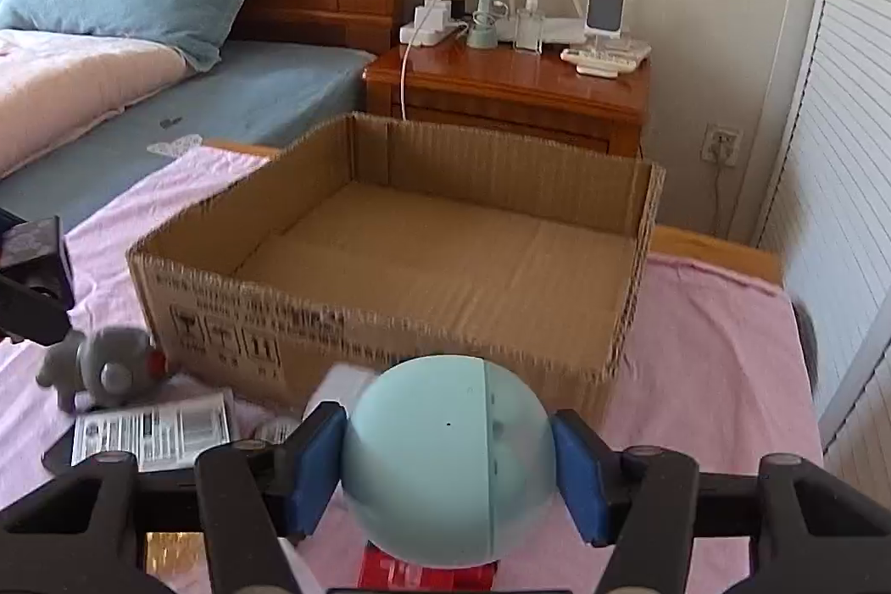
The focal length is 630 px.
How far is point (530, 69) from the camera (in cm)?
106.6
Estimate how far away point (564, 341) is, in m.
0.358
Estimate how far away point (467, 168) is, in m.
0.489
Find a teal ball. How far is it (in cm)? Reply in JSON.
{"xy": [446, 460], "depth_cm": 11.4}
